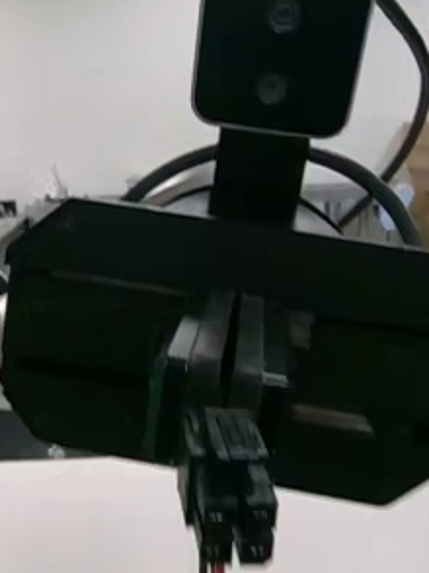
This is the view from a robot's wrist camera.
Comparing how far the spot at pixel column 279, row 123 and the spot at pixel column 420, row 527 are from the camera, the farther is the spot at pixel column 420, row 527.
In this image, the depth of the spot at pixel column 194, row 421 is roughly 117 mm.
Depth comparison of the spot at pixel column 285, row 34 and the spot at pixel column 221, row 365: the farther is the spot at pixel column 285, row 34.
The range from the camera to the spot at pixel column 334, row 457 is 193 mm.
